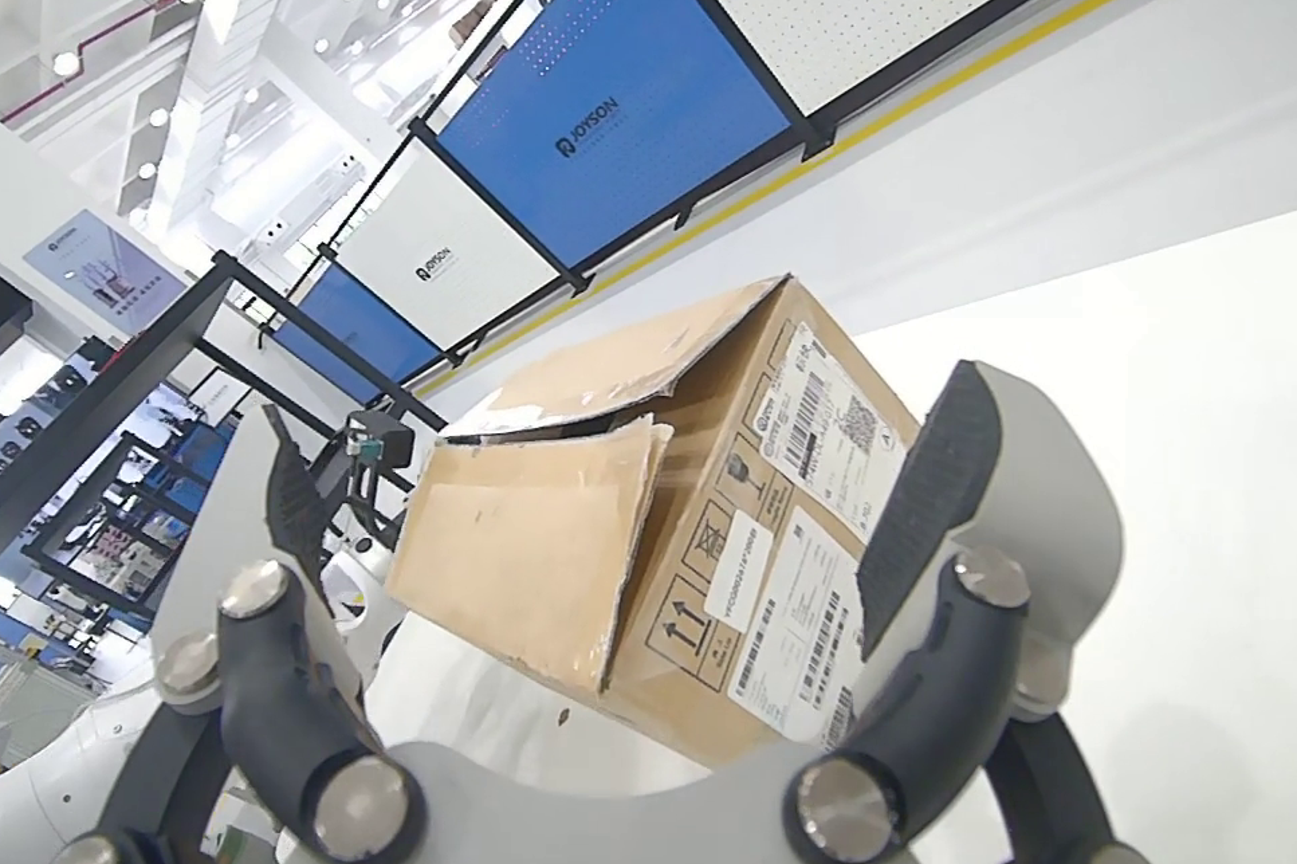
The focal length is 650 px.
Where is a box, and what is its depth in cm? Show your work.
Pixel: (715, 429)
Edge pixels: (582, 701), (793, 280)
Apparent span = √((793 − 582)² + (701 − 280)²) = 471 px
True span ≈ 23.0 cm
Depth = focal length × true span ÷ apparent span = 650 × 23.0 ÷ 471 = 31.7 cm
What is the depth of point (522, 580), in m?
0.337
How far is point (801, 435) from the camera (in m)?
0.347
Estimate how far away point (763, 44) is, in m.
2.259
